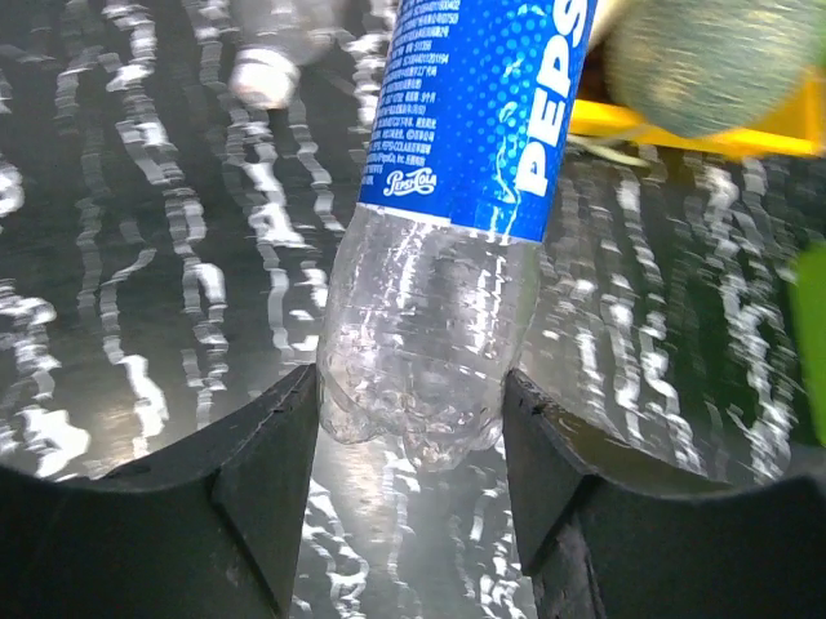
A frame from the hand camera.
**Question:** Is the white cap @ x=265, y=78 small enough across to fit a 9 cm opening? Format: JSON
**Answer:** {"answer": true}

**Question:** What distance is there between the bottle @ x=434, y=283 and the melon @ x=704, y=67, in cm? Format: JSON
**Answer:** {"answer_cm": 28.3}

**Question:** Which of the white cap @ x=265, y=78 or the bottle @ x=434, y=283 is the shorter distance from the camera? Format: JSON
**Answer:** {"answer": "bottle"}

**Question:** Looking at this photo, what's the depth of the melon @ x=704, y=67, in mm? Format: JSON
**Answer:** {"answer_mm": 298}

